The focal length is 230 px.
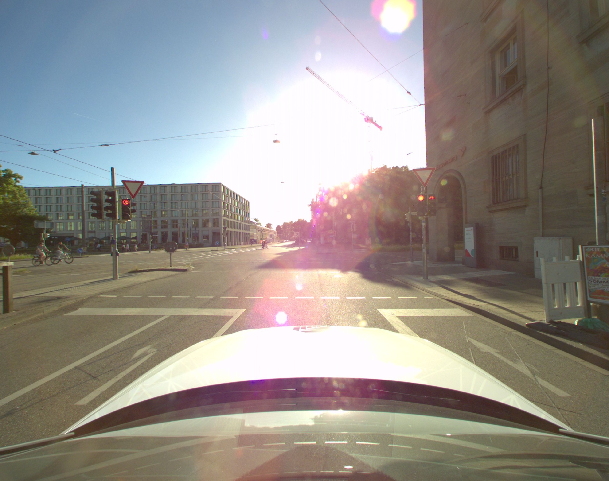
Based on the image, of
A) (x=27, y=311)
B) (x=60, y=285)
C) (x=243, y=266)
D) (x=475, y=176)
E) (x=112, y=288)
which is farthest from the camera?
(x=243, y=266)

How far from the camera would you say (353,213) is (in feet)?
141

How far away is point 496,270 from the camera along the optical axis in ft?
29.3

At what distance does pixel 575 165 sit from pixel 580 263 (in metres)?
4.77

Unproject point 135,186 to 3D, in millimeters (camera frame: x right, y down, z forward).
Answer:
(-6967, -2107, 9160)

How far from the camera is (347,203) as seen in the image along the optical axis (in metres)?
47.0

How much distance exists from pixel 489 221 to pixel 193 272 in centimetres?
1364

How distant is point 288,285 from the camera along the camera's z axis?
785 cm

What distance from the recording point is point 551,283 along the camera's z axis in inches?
145

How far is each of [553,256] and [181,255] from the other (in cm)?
3057

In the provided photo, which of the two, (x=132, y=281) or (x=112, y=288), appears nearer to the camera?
(x=112, y=288)

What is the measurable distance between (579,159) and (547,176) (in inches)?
36.3

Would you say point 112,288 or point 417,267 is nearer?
point 112,288

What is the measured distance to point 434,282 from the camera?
7765mm

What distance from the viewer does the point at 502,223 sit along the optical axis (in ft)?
29.0

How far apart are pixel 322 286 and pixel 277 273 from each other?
3599 mm

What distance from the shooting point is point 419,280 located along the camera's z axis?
848 centimetres

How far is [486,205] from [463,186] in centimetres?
165

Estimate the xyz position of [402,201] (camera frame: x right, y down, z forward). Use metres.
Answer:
(17.46, -6.83, 42.26)

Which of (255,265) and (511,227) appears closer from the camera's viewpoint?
(511,227)

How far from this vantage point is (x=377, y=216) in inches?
1667

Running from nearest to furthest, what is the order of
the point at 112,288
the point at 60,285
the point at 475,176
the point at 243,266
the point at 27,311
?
the point at 27,311, the point at 112,288, the point at 60,285, the point at 475,176, the point at 243,266

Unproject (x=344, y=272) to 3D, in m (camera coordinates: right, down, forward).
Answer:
(1.76, 1.61, 11.12)
